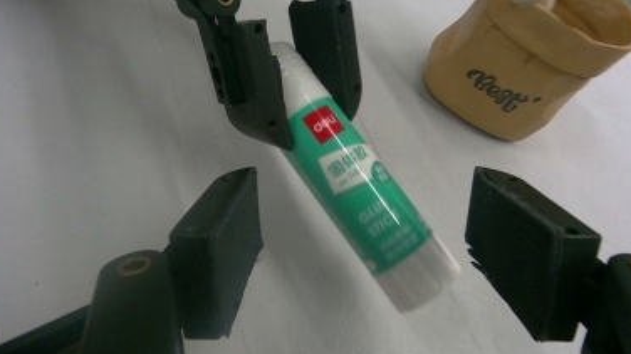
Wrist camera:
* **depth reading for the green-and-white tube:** 0.106 m
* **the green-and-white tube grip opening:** 0.023 m
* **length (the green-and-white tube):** 0.078 m
